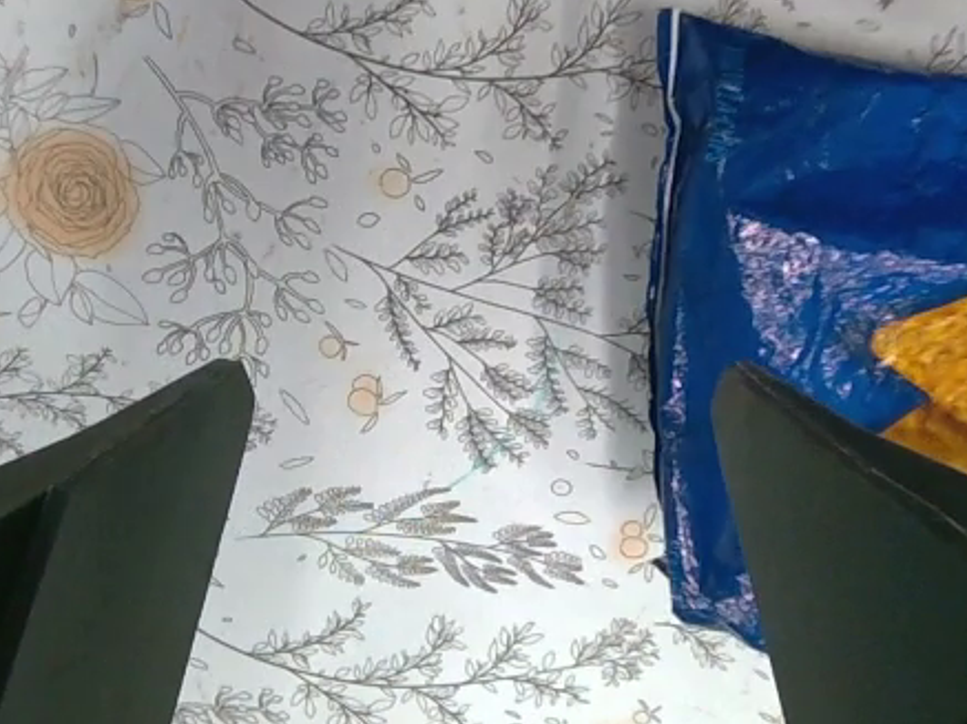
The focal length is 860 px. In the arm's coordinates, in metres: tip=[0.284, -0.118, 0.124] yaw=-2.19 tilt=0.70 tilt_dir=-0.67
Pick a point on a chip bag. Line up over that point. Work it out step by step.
Chip bag: at (961, 257)
Spot straight below the gripper: (472, 270)
Error right in the image ≈ 0.133 m
Error up in the image ≈ 0.009 m
Image right, in the arm's axes = (cos(yaw), sin(yaw)) = (cos(-2.19), sin(-2.19)) = (-0.580, -0.814)
Image up, in the arm's axes = (-sin(yaw), cos(yaw)) = (0.814, -0.580)
Move = error right × image right + error up × image up = 0.133 × (-0.580, -0.814) + 0.009 × (0.814, -0.580) = (-0.070, -0.113) m
New position = tip + move = (0.284, -0.118) + (-0.070, -0.113) = (0.214, -0.231) m
Length of the move = √((-0.070)² + (-0.113)²) = 0.133 m
Lined up to begin with (within 0.02 m)? 0.133 ≥ 0.02, so no
